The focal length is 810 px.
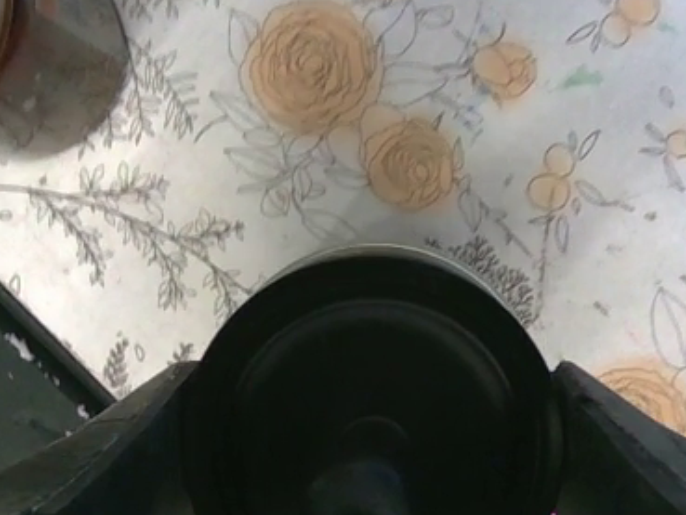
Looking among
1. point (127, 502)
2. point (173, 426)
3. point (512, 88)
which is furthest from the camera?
point (512, 88)

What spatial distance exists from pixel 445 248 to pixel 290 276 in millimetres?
122

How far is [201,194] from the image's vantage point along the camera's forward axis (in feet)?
0.806

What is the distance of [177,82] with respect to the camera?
0.802ft

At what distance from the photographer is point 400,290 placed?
125 millimetres

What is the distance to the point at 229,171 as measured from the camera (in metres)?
0.245

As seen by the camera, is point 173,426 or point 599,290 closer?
point 173,426

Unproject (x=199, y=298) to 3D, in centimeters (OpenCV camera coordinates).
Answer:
(-4.3, 1.3, 24.8)

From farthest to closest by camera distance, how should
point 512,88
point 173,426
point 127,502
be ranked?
1. point 512,88
2. point 173,426
3. point 127,502

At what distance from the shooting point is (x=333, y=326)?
0.125 m

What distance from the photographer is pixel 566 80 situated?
0.239 m

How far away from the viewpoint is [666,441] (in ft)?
0.328

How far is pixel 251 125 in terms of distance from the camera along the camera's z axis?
0.244 metres

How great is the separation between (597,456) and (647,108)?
16.1 cm

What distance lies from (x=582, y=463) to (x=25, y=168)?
194 millimetres

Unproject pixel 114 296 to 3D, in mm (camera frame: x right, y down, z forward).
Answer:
(-69, 12, 249)

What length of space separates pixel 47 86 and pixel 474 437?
135 mm

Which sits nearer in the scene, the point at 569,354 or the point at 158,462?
the point at 158,462

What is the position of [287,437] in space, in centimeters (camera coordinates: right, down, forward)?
(-0.9, 2.8, 12.5)

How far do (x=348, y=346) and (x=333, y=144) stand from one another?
0.128 meters

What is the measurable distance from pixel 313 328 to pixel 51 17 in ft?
0.354

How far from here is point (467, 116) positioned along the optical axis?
0.241m

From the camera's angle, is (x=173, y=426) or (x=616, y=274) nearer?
(x=173, y=426)
